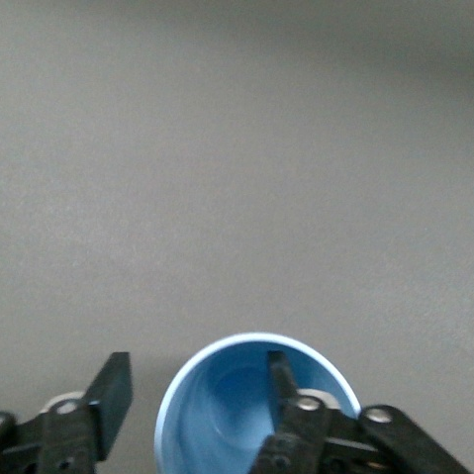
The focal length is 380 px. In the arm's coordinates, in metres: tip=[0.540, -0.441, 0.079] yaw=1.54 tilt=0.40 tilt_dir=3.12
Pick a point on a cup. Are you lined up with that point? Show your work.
Cup: at (214, 423)
Going straight down, the gripper lands at: (205, 381)
Error right in the image ≈ 0.004 m
Error up in the image ≈ -0.024 m
Image right, in the arm's axes = (cos(yaw), sin(yaw)) = (cos(1.54), sin(1.54)) = (0.031, 1.000)
Image up, in the arm's axes = (-sin(yaw), cos(yaw)) = (-1.000, 0.031)
Move = error right * image right + error up * image up = 0.004 * (0.031, 1.000) + (-0.024) * (-1.000, 0.031) = (0.024, 0.003) m
Target = tip + move = (0.540, -0.441) + (0.024, 0.003) = (0.564, -0.438) m
Length of the move = sqrt(0.024^2 + 0.003^2) = 0.024 m
Lined up (within 0.02 m)? 0.024 >= 0.02, so no
